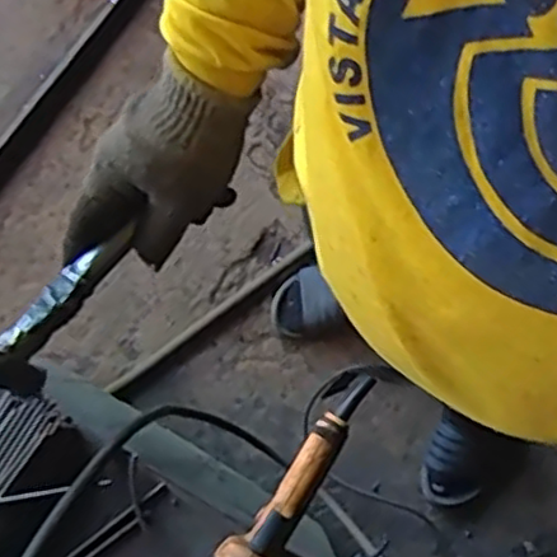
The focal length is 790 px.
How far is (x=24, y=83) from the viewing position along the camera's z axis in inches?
53.17

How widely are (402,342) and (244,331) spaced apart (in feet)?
3.207

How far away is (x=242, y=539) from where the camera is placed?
70.0 cm

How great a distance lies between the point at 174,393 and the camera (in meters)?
1.267

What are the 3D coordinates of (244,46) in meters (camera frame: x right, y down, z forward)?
(-0.018, -0.133, 0.452)

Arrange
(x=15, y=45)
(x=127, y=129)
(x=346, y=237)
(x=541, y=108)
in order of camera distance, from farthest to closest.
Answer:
(x=15, y=45) → (x=127, y=129) → (x=346, y=237) → (x=541, y=108)

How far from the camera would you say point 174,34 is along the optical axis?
463 millimetres

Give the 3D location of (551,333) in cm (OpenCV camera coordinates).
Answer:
(9.7, 2.0, 27.3)

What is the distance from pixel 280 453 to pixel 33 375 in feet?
2.524

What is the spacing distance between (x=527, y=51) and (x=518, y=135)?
2.9 centimetres

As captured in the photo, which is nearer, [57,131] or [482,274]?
[482,274]

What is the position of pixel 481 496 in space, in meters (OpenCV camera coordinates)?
(0.319, 0.339, 1.227)

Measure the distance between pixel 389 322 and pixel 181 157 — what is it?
0.709 feet

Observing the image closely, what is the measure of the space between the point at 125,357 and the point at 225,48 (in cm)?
89.2

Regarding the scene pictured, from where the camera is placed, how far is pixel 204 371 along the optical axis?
1.279 metres

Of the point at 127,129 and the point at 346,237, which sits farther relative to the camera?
the point at 127,129

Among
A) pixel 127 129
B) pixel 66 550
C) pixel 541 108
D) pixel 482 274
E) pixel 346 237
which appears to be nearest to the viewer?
pixel 541 108

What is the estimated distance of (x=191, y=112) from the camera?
0.479 metres

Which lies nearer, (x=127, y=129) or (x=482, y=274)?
(x=482, y=274)

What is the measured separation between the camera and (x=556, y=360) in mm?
280

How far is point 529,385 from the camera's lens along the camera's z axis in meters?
0.299

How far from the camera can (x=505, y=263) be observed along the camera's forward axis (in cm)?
26.6

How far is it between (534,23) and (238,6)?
0.844 ft
